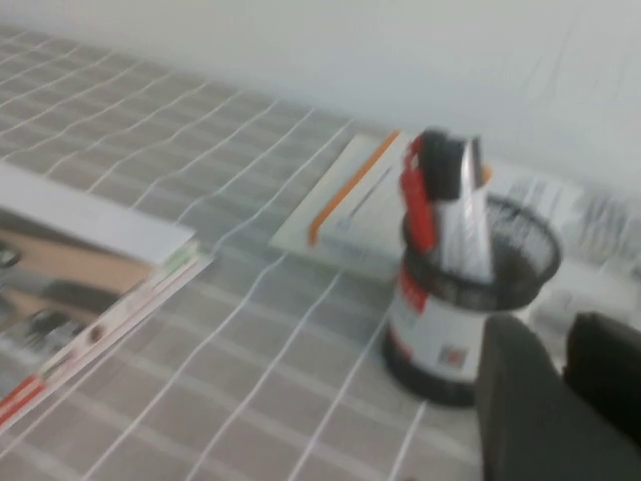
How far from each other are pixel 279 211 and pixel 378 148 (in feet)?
0.422

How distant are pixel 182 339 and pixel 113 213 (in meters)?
0.136

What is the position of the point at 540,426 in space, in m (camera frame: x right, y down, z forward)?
(0.028, 0.022, 0.074)

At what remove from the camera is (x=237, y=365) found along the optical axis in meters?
0.391

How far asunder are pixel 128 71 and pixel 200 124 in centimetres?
18.2

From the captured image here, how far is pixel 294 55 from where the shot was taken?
69.2 centimetres

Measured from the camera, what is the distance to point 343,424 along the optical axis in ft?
1.180

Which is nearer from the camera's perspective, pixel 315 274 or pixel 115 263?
pixel 115 263

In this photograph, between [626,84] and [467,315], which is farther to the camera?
[626,84]

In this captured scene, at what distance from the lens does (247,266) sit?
472 millimetres

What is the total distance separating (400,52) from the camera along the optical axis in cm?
63.5

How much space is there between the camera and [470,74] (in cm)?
61.5

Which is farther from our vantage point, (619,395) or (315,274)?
(315,274)

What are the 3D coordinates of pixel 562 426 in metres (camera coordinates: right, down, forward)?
(0.030, 0.022, 0.074)

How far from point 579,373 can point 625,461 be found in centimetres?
4.9

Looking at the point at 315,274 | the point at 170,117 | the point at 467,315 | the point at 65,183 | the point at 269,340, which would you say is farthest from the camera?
the point at 170,117

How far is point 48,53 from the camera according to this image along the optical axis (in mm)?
811

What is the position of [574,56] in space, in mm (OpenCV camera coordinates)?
(242, -176, 565)

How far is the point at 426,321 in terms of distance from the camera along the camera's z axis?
0.350 meters

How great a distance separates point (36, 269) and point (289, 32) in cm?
39.8

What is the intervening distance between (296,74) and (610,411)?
64.8cm

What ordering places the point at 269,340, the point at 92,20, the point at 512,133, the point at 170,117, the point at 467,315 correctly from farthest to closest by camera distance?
the point at 92,20, the point at 170,117, the point at 512,133, the point at 269,340, the point at 467,315

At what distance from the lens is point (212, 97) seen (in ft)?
2.372
